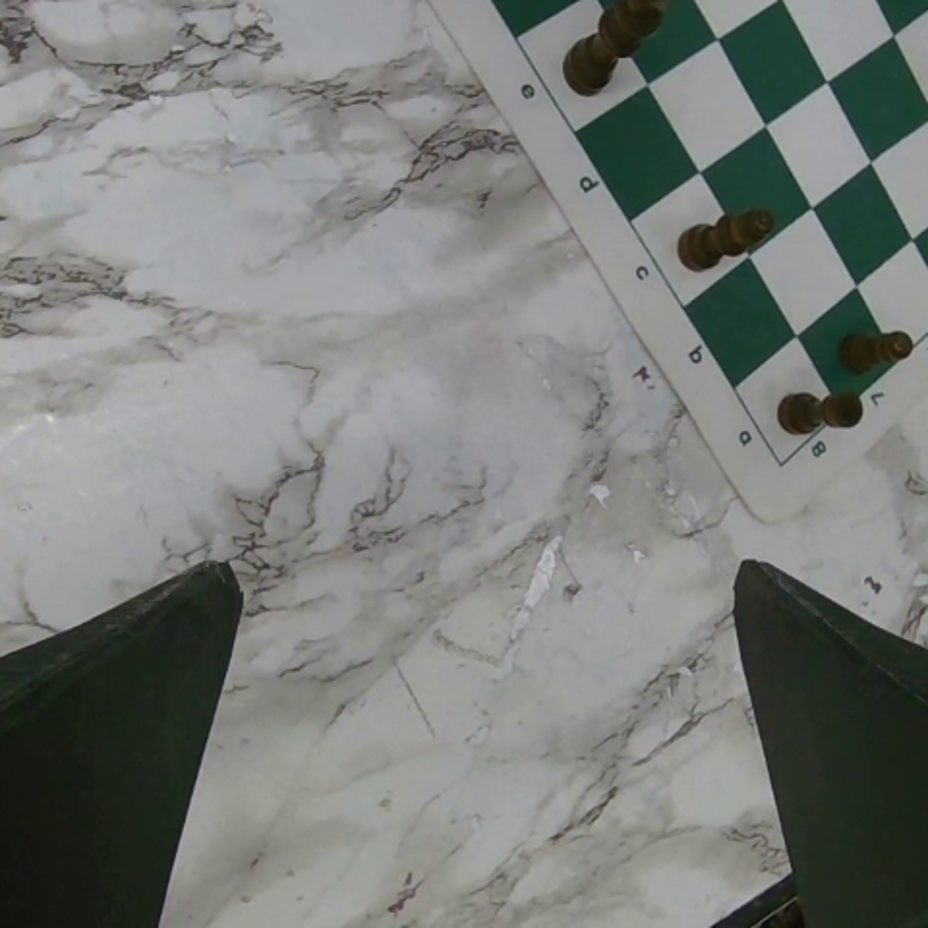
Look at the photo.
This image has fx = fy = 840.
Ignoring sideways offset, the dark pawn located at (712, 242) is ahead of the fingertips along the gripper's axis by 17.4cm.
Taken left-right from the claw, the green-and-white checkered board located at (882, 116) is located 15.8cm right.
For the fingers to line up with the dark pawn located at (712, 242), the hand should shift 7.6cm right.
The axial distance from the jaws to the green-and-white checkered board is 25.3cm.
